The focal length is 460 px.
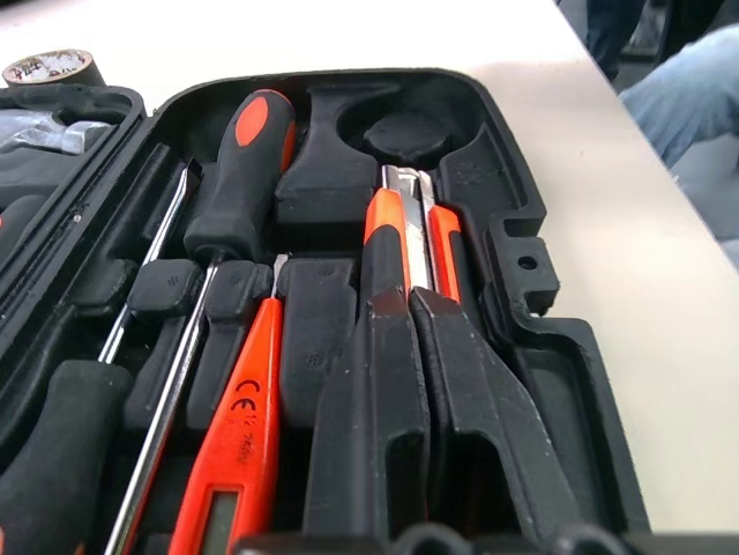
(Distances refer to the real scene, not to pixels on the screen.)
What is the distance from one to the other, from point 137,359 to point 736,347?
0.551 feet

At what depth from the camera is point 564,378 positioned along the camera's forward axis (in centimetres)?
10.0

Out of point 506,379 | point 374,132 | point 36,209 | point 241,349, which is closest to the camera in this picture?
point 506,379

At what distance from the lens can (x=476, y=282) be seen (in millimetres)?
128

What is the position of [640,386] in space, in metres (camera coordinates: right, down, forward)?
(0.074, 0.029, 0.123)

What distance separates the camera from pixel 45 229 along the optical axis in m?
0.143

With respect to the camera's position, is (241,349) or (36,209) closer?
(241,349)

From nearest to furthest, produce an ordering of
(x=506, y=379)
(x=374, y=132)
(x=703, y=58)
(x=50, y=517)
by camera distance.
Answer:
(x=506, y=379), (x=50, y=517), (x=374, y=132), (x=703, y=58)

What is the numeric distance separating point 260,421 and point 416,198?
0.086m

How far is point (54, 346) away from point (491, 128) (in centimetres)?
15.6

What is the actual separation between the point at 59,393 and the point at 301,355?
0.190 feet

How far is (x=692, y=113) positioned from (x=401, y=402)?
3.099 feet

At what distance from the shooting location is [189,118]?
20.4 centimetres

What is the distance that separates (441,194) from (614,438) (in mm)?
92

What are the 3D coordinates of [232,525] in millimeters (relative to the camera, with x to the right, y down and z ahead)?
(-26, 47, 86)

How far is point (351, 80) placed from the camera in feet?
0.670

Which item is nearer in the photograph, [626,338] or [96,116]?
[626,338]

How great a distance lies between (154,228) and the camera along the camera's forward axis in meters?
0.162

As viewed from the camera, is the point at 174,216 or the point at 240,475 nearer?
the point at 240,475

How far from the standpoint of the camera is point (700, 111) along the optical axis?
763 millimetres

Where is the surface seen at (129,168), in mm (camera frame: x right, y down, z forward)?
(-88, -41, 167)

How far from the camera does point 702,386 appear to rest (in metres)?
0.121

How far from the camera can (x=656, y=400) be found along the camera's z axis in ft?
0.393
